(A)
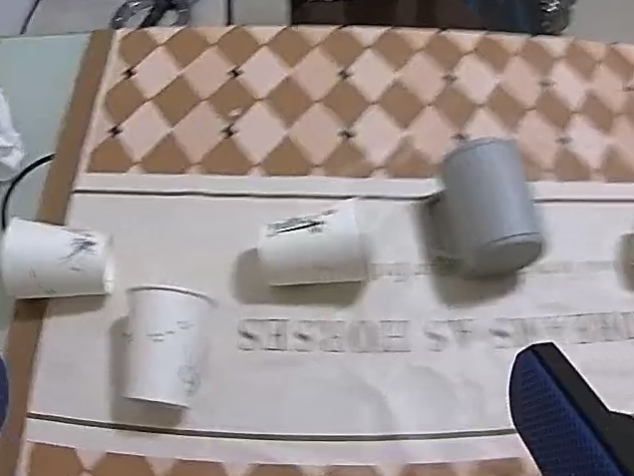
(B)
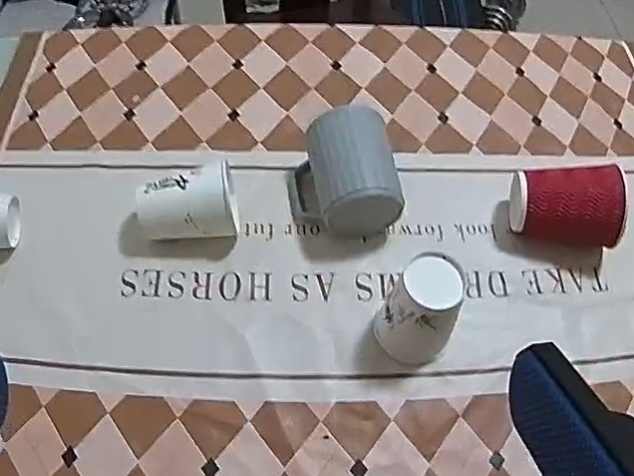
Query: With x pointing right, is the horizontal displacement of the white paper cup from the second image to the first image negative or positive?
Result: positive
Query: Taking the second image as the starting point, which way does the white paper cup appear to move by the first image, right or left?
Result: right
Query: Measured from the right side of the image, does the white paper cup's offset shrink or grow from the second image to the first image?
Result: shrink
